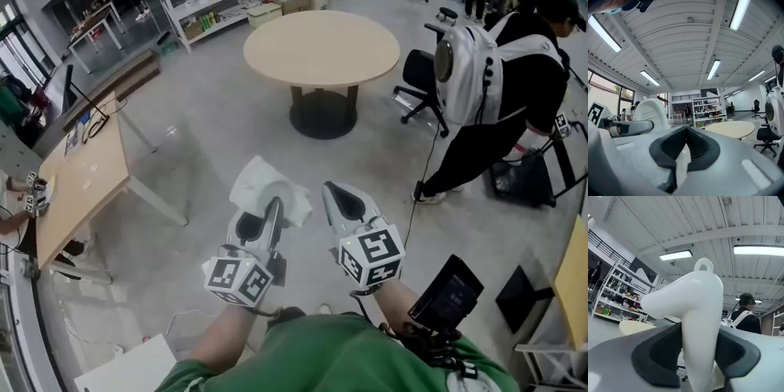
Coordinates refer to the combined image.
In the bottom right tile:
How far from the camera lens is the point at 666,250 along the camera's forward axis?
2629 mm

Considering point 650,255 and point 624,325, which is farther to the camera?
point 650,255

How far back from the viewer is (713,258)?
2.290m

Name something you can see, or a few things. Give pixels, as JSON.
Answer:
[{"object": "white hair dryer", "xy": [693, 303]}]

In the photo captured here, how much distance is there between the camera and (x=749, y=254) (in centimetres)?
126.5

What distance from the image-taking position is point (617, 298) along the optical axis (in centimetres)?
453.6

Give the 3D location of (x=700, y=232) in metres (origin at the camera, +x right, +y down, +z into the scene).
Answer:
(0.295, -1.343, 1.599)

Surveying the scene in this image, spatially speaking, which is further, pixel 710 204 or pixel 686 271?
pixel 686 271

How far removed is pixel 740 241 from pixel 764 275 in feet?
5.251

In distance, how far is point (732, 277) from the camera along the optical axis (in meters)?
2.831

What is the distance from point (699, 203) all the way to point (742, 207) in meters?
0.743

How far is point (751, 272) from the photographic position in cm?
223.7

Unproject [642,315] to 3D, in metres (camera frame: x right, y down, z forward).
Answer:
(-1.716, 0.846, 3.242)

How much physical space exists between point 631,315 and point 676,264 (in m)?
2.826

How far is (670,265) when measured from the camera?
3635mm

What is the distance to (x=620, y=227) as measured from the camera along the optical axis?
2039 mm

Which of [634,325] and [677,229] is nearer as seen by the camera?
[634,325]

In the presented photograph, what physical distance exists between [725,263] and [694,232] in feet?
4.228
